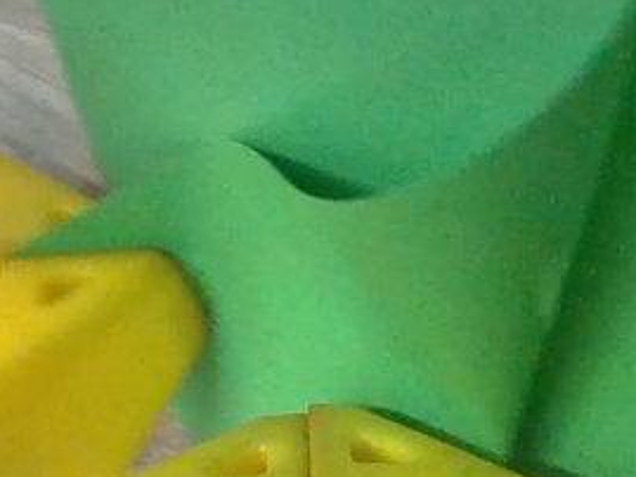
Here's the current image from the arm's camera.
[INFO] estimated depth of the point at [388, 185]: 3.4 inches.
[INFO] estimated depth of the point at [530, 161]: 2.9 inches.
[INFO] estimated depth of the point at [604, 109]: 2.6 inches.
